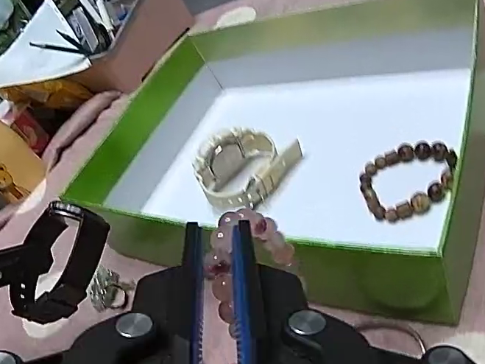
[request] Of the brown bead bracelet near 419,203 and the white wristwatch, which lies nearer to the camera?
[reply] brown bead bracelet
